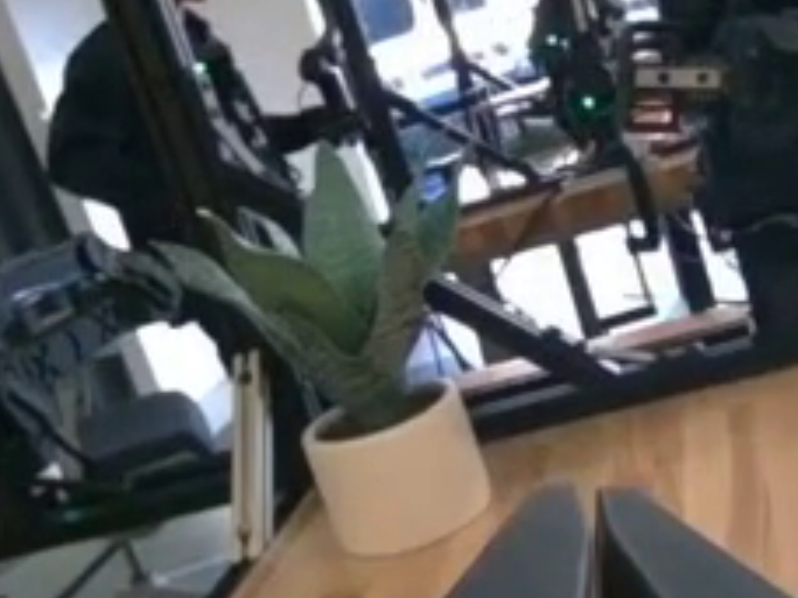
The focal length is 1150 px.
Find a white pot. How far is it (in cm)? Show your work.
Location: (407, 494)
Opposite edges: (323, 497), (476, 446)
Size in pixels = sqrt((476 - 323)^2 + (497 - 446)^2) = 161 px
Physical size: about 9.2 cm
Depth = focal length * physical size / size in pixels = 1150 * 9.2 / 161 = 65.7 cm
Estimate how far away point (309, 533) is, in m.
0.721
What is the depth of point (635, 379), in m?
0.764
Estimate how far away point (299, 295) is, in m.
0.630
